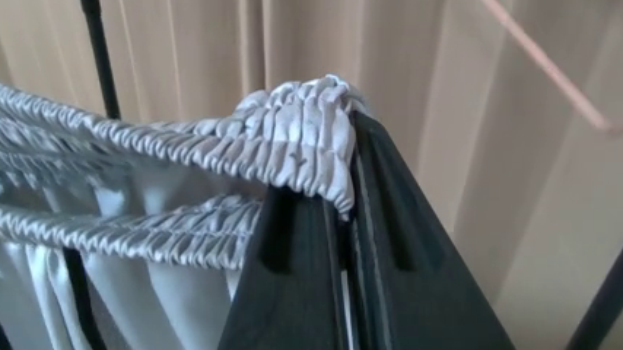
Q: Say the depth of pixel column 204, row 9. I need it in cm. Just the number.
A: 81.1
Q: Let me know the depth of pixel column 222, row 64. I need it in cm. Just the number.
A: 85.7
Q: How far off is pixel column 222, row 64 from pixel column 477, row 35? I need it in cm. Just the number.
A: 45.4
